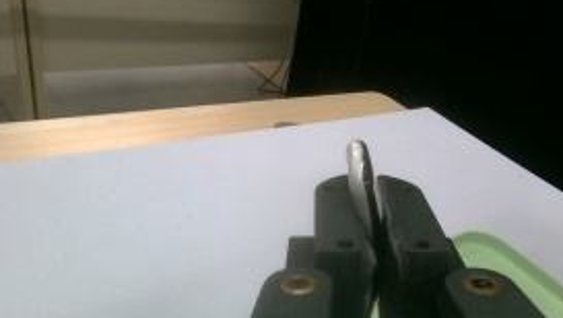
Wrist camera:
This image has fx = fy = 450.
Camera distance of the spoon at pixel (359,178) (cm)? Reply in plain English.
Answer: Along the camera's viewing axis, the spoon at pixel (359,178) is 9 cm out.
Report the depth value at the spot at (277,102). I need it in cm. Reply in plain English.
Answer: The camera sees the spot at (277,102) at a depth of 64 cm.
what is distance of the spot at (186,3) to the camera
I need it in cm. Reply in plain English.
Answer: Along the camera's viewing axis, the spot at (186,3) is 158 cm out.
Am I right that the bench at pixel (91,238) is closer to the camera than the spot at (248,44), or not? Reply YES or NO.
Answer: YES.
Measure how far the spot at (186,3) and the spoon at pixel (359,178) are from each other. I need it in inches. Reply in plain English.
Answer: The straight-line distance between the spot at (186,3) and the spoon at pixel (359,178) is 63 in.
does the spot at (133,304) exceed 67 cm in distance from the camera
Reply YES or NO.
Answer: NO.
